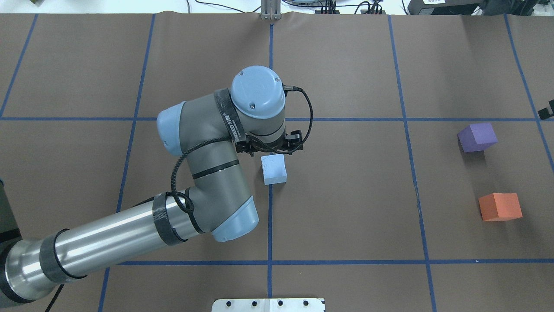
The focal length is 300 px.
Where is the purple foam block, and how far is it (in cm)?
(479, 137), 82.1 cm
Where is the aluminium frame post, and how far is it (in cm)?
(270, 10), 99.1 cm
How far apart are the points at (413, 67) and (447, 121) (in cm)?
20.8
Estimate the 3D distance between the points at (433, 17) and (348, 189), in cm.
69.5
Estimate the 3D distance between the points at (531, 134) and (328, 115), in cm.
60.1
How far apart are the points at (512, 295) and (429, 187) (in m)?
0.310
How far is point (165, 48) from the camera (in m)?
0.978
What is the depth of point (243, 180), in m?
0.467
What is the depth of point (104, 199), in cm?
80.6
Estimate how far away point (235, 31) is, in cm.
101.9
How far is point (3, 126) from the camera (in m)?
0.876
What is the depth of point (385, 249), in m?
0.772
